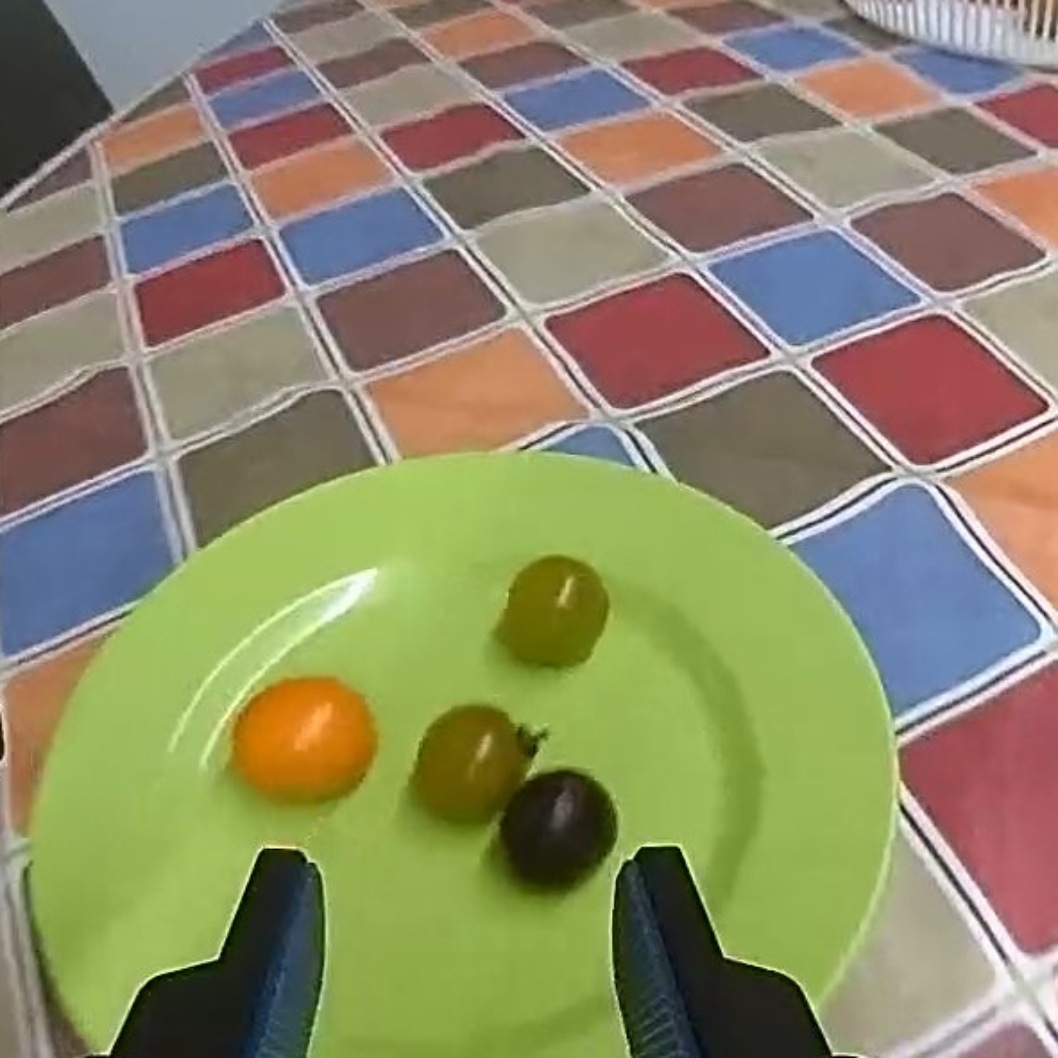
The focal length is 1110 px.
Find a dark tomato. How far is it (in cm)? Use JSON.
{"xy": [561, 827], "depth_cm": 24.2}
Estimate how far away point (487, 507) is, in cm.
32.6
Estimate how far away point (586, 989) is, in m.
0.234
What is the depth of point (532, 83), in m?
0.594
